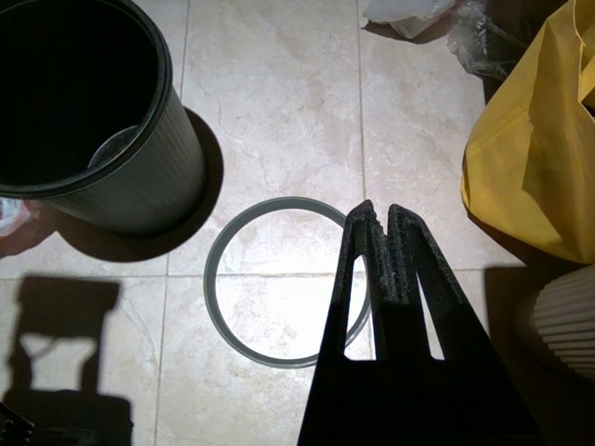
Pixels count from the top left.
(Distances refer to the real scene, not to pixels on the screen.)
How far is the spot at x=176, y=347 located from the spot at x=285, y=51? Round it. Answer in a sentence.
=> The direct distance between the spot at x=176, y=347 and the spot at x=285, y=51 works out to 0.52 m.
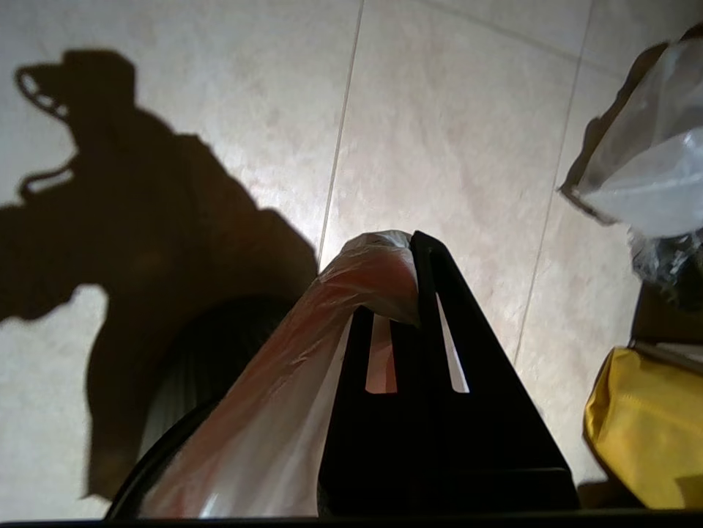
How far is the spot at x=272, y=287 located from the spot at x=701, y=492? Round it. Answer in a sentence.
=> The direct distance between the spot at x=272, y=287 and the spot at x=701, y=492 works out to 0.61 m.
